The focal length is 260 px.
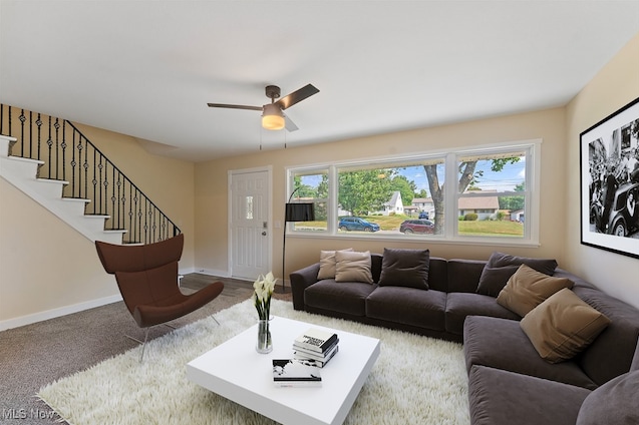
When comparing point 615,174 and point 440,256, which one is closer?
point 615,174

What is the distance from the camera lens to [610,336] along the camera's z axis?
143cm

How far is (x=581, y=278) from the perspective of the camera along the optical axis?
2472 millimetres

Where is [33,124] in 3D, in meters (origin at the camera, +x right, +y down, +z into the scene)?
(-3.88, -1.19, 3.52)

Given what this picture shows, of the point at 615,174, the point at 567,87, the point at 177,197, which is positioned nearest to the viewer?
the point at 615,174

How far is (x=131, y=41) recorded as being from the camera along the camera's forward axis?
1780mm

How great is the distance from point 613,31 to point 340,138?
2829 millimetres

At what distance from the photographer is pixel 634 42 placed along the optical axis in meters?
1.74

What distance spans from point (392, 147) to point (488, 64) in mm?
1752

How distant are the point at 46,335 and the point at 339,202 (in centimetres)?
382

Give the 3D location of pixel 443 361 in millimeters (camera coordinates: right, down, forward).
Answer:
(1037, 1240, 2145)

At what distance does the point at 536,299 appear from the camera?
6.91 feet

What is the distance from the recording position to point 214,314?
3191 mm

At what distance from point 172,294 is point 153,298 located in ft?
0.65

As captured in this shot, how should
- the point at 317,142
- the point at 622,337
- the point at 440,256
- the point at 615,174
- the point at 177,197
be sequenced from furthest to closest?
1. the point at 177,197
2. the point at 317,142
3. the point at 440,256
4. the point at 615,174
5. the point at 622,337

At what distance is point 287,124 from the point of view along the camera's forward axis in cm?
258

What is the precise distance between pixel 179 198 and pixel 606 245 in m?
6.20

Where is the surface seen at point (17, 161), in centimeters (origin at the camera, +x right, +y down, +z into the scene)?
(-342, -57, 293)

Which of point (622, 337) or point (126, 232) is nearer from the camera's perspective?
point (622, 337)

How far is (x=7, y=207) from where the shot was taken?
2.89 m

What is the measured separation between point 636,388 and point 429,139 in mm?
3074

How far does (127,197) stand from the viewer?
4540 millimetres

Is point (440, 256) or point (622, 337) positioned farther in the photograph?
point (440, 256)
